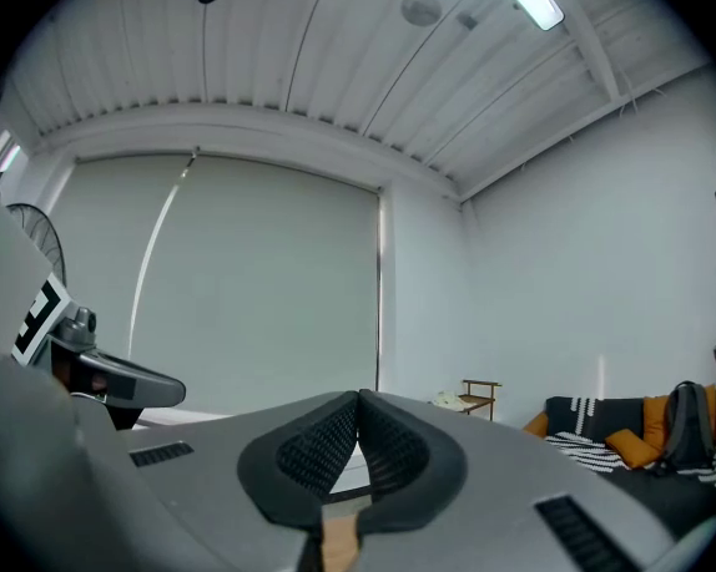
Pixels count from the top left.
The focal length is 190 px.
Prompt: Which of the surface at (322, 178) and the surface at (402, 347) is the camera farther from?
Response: The surface at (322, 178)

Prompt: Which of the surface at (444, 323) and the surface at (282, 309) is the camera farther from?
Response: The surface at (444, 323)

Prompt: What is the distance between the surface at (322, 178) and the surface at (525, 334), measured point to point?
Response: 2.55m

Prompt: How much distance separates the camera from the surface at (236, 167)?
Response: 1.44m

